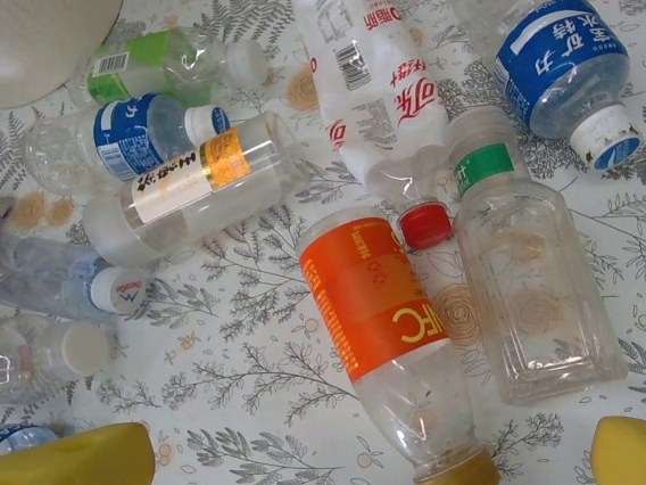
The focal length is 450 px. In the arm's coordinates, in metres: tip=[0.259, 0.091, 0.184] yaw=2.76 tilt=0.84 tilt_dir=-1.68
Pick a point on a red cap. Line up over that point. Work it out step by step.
Red cap: pixel (430, 224)
Where the gripper would land: (451, 439)
Offset right in the picture ≈ -0.004 m
Offset up in the picture ≈ 0.119 m
Picture right, in the arm's axes = (cos(yaw), sin(yaw)) = (cos(2.76), sin(2.76)) = (-0.928, 0.372)
Picture up, in the arm's axes = (-sin(yaw), cos(yaw)) = (-0.372, -0.928)
Move = offset right × picture right + offset up × picture up = -0.004 × (-0.928, 0.372) + 0.119 × (-0.372, -0.928) = (-0.041, -0.112) m
Goal = tip + move = (0.259, 0.091) + (-0.041, -0.112) = (0.218, -0.021) m
Distance to move = √((-0.041)² + (-0.112)²) = 0.119 m
Lined up before the move (within 0.02 m)? 0.119 ≥ 0.02, so no
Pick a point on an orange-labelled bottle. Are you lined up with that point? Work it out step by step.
Orange-labelled bottle: pixel (382, 330)
Where the gripper would land: (451, 439)
Offset right in the picture ≈ -0.026 m
Offset up in the picture ≈ 0.050 m
Picture right, in the arm's axes = (cos(yaw), sin(yaw)) = (cos(2.76), sin(2.76)) = (-0.928, 0.372)
Picture up, in the arm's axes = (-sin(yaw), cos(yaw)) = (-0.372, -0.928)
Move = offset right × picture right + offset up × picture up = -0.026 × (-0.928, 0.372) + 0.050 × (-0.372, -0.928) = (0.006, -0.056) m
Goal = tip + move = (0.259, 0.091) + (0.006, -0.056) = (0.265, 0.035) m
Distance to move = √(0.006² + (-0.056)²) = 0.056 m
Lined up (within 0.02 m)? 0.056 ≥ 0.02, so no
